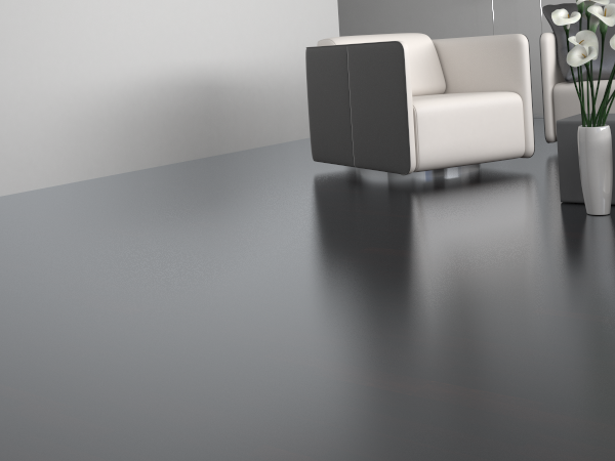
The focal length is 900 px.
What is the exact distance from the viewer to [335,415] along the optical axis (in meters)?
1.65

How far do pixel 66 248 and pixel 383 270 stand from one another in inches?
46.5

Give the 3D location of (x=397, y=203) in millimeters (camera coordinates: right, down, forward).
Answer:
(362, -112, 3715)

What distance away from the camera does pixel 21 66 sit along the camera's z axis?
4.53m

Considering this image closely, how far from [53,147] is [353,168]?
5.26ft

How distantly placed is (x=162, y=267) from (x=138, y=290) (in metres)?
0.26

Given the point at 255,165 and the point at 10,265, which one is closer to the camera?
the point at 10,265

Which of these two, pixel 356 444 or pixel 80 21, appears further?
pixel 80 21

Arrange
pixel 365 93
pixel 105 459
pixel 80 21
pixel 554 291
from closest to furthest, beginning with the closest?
1. pixel 105 459
2. pixel 554 291
3. pixel 365 93
4. pixel 80 21

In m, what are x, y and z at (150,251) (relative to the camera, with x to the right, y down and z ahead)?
(-0.53, 0.07, 3.04)

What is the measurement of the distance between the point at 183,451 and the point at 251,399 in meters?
0.23

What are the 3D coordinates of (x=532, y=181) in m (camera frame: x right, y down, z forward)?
(0.99, -0.22, 4.08)

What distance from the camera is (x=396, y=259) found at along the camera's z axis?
276cm

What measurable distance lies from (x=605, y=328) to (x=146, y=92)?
3.74m

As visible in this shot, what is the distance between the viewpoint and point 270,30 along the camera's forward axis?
6.20 meters

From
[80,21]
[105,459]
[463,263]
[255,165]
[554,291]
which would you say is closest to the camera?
[105,459]

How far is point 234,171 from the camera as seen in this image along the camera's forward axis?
499cm

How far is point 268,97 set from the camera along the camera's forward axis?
6239mm

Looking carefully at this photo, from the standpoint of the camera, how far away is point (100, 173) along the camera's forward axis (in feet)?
16.6

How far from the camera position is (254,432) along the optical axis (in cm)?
159

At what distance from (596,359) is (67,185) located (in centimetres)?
347

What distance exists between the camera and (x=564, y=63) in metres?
4.96
